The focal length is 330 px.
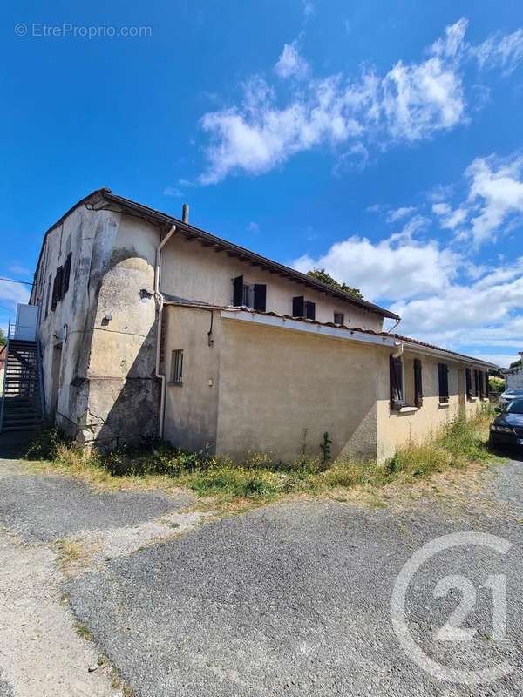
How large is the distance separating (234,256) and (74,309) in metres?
5.21

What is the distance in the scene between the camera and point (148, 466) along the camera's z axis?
6.97 m

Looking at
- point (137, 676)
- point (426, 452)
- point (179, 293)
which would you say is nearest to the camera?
point (137, 676)

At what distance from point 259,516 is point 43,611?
271 cm

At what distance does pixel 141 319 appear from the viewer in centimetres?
875

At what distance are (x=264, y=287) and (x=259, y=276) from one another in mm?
736

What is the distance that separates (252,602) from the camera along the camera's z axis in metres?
3.00

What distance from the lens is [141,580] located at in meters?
3.29

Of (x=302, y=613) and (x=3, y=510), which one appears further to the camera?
(x=3, y=510)

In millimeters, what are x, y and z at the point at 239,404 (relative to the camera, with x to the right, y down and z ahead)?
(-469, 1186, 6965)

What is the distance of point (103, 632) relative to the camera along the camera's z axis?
2.58m

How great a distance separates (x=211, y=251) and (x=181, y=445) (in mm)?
6225

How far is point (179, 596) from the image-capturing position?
3055mm

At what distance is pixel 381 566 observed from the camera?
358 cm

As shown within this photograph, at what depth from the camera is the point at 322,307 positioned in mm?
15141

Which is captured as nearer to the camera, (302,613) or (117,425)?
(302,613)

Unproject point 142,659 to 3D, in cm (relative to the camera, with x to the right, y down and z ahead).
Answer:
(-84, 220, 233)

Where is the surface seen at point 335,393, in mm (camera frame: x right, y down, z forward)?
(1592, 970, 7137)

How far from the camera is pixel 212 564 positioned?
142 inches

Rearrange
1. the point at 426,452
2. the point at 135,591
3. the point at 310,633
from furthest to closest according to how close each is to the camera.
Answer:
1. the point at 426,452
2. the point at 135,591
3. the point at 310,633

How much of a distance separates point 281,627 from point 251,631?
25 cm

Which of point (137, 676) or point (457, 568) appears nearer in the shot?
point (137, 676)

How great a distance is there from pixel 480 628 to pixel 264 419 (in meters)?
4.74
